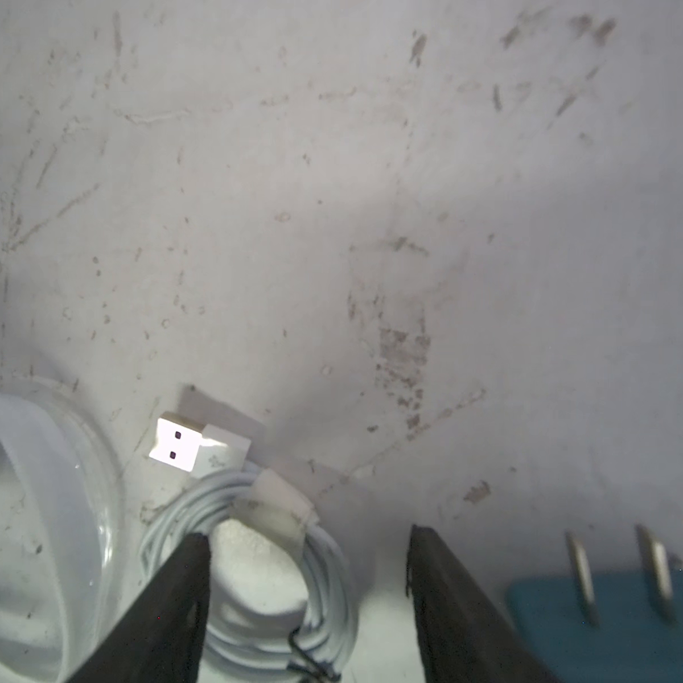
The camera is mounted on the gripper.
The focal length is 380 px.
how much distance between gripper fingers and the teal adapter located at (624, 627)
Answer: 0.065 metres
